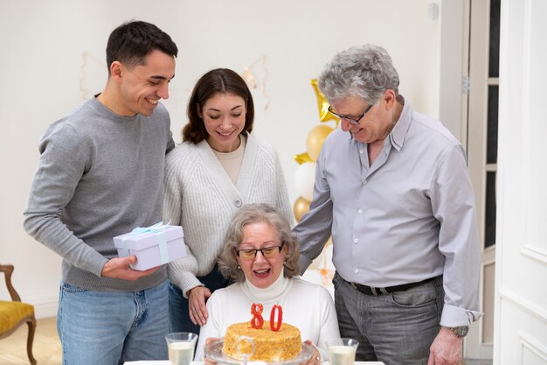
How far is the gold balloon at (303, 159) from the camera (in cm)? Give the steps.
Endpoints: (294, 160), (309, 156)
Real size ≈ 10.7 cm
Apparent size = √((309 - 294)² + (160 - 156)²) = 16 px
Focal length ≈ 710 px
Depth = focal length · real size / apparent size = 710 · 10.7 / 16 = 474.8 cm
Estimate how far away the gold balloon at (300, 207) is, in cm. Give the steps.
Endpoints: (309, 201), (295, 219)
Real size ≈ 15.3 cm
Apparent size = √((309 - 295)² + (219 - 201)²) = 23 px
Depth = focal length · real size / apparent size = 710 · 15.3 / 23 = 472.3 cm
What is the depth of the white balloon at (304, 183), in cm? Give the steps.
Endpoints: (310, 161), (307, 200)
Real size ≈ 24.5 cm
Apparent size = √((310 - 307)² + (200 - 161)²) = 39 px
Depth = focal length · real size / apparent size = 710 · 24.5 / 39 = 446.0 cm
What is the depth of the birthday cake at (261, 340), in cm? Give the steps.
Endpoints: (223, 338), (302, 344)
Real size ≈ 20.9 cm
Apparent size = √((302 - 223)² + (344 - 338)²) = 79 px
Depth = focal length · real size / apparent size = 710 · 20.9 / 79 = 187.8 cm
